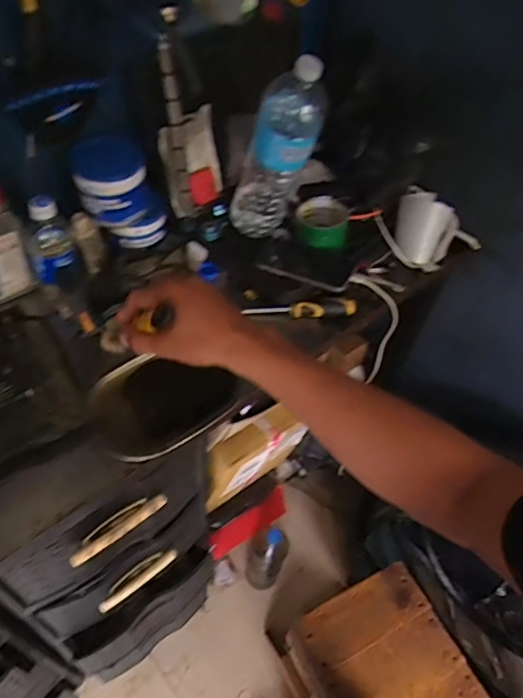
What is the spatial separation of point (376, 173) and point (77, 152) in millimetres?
480

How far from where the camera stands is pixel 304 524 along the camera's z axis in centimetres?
143.6

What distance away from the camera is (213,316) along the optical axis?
1.591 ft

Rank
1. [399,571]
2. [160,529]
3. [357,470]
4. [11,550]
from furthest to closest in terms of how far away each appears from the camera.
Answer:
[399,571], [160,529], [11,550], [357,470]

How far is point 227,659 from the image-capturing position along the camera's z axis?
4.290ft

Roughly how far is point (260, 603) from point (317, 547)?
8.21 inches

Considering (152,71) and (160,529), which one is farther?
(160,529)

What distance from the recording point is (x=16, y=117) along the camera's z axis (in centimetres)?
70.9

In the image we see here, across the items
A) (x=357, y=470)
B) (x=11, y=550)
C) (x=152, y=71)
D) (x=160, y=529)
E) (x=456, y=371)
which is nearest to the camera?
(x=357, y=470)

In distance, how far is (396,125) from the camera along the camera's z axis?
88.3 cm

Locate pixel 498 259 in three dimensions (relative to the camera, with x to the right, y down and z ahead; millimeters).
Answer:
(436, -165, 964)

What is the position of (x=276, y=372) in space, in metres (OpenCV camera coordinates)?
(0.013, 0.021, 0.474)

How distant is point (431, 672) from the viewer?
3.097ft

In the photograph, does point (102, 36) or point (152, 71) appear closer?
point (102, 36)

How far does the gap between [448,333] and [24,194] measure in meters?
0.852

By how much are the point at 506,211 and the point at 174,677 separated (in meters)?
1.246

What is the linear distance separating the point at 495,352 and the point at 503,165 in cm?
45.9

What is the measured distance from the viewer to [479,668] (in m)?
1.322

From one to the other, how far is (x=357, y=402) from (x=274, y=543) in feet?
2.685

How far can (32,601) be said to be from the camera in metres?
0.752

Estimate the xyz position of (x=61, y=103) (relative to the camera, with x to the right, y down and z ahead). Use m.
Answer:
(-0.278, -0.340, 0.726)

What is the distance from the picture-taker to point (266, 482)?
142.6 cm

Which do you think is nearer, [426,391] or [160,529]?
[160,529]
